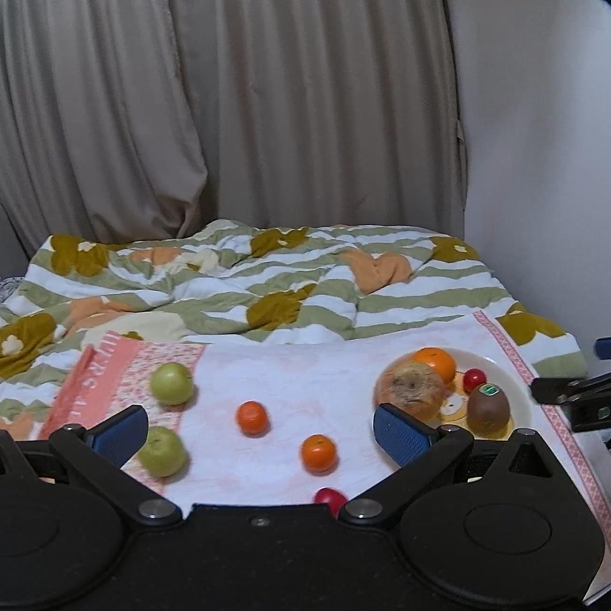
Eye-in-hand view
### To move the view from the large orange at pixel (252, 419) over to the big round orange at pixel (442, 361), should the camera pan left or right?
Right

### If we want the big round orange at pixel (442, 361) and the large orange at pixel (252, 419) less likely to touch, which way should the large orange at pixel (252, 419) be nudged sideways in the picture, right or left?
Left

